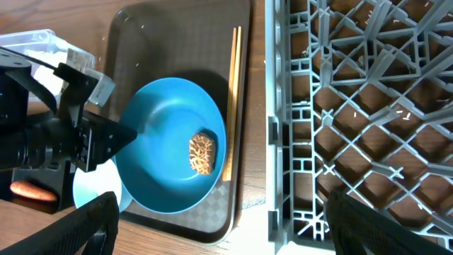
My hand camera: how far up or down to the black tray at x=170, y=35 from my aim? Tell me briefly.
=> Approximately 0.048 metres up.
What's the along-axis gap between the gripper tips and the black tray at x=170, y=35? Tell me briefly.
=> Looks like 0.380 metres.
how far till the fingertips are even with the bowl at x=172, y=110
Tell me briefly.
=> 0.298 metres from the fingertips.
Would lining up on the black tray at x=170, y=35 mean heading right? True or false?
=> False.
